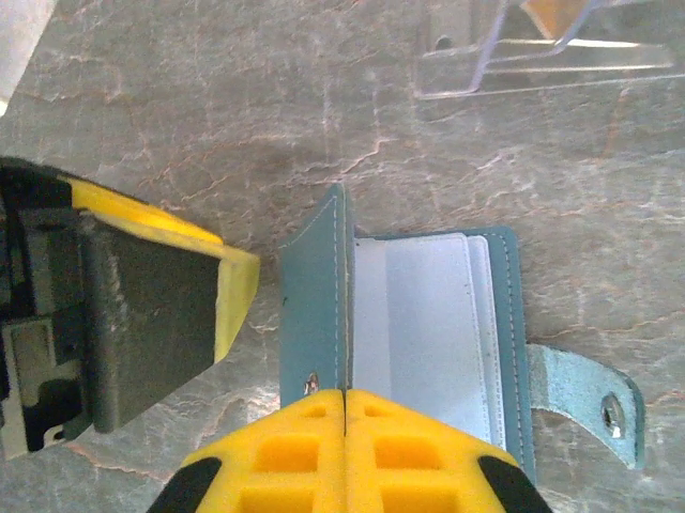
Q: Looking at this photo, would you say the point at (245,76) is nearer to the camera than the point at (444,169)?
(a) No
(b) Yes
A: a
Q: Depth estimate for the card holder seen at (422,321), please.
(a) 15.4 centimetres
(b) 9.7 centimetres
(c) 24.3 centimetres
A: a
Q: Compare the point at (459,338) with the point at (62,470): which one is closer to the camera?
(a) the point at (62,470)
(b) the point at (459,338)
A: b
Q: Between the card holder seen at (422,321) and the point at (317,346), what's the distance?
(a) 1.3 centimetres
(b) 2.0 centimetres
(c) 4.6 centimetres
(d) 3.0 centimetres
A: c
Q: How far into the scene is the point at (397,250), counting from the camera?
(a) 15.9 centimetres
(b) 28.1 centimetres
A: a
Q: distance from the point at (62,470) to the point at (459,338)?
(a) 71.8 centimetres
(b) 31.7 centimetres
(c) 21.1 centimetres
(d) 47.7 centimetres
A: c
